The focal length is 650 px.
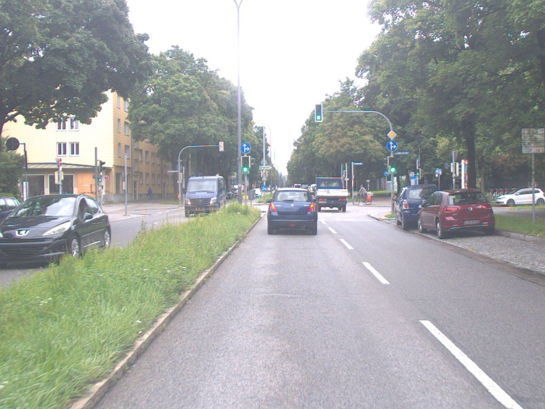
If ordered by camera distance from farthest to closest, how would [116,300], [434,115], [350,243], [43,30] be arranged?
[434,115] → [43,30] → [350,243] → [116,300]

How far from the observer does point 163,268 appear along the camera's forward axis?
863cm

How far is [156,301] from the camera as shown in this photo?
24.1 ft

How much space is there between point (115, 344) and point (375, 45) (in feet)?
72.7

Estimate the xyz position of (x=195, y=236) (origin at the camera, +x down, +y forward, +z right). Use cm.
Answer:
(61, 1298, -153)

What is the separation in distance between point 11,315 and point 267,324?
2760 millimetres

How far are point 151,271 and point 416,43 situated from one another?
68.5 feet

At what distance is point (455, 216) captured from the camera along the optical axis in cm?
1961

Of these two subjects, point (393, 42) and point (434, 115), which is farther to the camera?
point (434, 115)

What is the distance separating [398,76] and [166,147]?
49074 mm

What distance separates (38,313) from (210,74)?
73.6m

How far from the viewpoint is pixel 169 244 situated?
11.3 meters

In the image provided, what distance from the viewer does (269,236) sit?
2051 centimetres

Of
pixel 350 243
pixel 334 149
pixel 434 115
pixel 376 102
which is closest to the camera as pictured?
pixel 350 243

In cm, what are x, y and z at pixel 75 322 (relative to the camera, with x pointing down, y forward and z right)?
(96, 562, -167)

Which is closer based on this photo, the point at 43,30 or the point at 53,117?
the point at 43,30

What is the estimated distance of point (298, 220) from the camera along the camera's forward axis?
2068 centimetres

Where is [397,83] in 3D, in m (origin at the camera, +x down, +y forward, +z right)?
(-4.32, 24.04, 4.72)

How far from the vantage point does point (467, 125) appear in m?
26.3

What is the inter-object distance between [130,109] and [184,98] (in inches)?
263

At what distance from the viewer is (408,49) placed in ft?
88.2

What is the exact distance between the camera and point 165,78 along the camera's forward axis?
69746 millimetres

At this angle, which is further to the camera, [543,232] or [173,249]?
[543,232]
